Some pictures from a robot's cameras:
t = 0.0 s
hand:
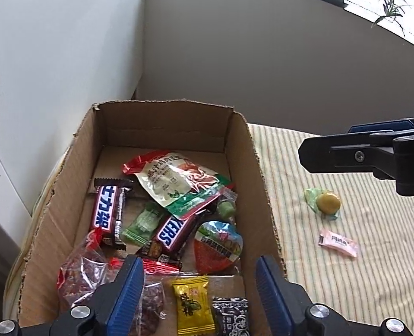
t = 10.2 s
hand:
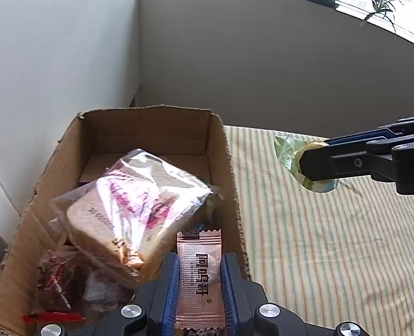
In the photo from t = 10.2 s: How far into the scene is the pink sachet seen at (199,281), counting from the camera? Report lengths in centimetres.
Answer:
about 10.8 cm
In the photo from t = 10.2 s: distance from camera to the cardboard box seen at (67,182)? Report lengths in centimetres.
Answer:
about 29.5 cm
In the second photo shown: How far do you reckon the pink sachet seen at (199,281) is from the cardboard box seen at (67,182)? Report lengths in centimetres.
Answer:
about 25.3 cm
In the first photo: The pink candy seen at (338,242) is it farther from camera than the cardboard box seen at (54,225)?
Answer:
yes
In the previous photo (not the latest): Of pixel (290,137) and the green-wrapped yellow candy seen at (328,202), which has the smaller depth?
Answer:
the green-wrapped yellow candy seen at (328,202)
